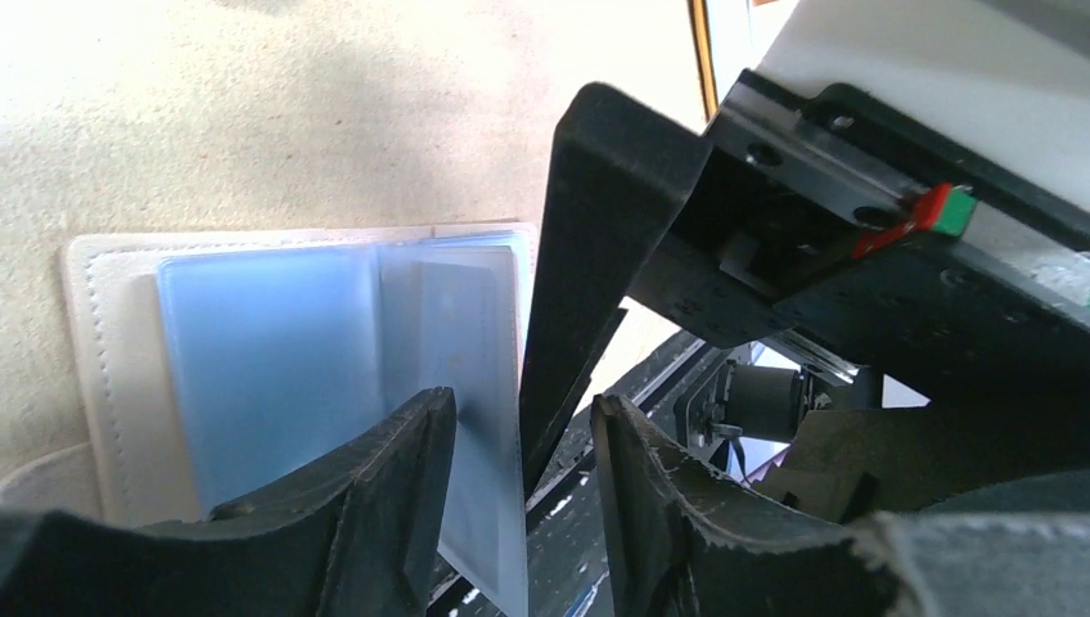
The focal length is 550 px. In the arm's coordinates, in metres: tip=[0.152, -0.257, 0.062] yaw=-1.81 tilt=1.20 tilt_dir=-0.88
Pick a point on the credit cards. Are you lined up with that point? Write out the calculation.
Credit cards: pixel (450, 334)
Spot straight below the gripper: (523, 403)
Error right in the picture ≈ -0.007 m
Error up in the picture ≈ 0.018 m
Picture right, in the arm's axes = (cos(yaw), sin(yaw)) = (cos(-1.81), sin(-1.81)) = (-0.237, -0.972)
Picture up, in the arm's axes = (-sin(yaw), cos(yaw)) = (0.972, -0.237)
Move = error right · picture right + error up · picture up = -0.007 · (-0.237, -0.972) + 0.018 · (0.972, -0.237) = (0.019, 0.003) m
Goal = tip + move = (0.152, -0.257) + (0.019, 0.003) = (0.171, -0.254) m
Distance to move = √(0.019² + 0.003²) = 0.019 m
Lined up (within 0.02 m)? 0.019 < 0.02, so yes
